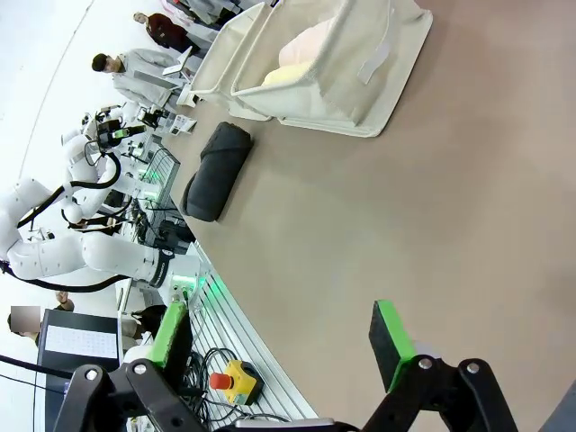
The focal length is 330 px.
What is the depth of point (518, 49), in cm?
24.8
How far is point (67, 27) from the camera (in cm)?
342.3
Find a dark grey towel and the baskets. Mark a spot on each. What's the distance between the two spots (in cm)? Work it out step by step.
Dark grey towel: pixel (217, 172), depth ~ 64.8 cm
Baskets: pixel (351, 85), depth ~ 34.8 cm
Gap in the image plane ~ 22.4 cm
Depth gap = 64.8 - 34.8 = 30.0 cm
Total distance = sqrt(gap in the image plane**2 + depth gap**2) = sqrt(22.4**2 + 30.0**2) = 37.4 cm
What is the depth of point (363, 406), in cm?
29.1
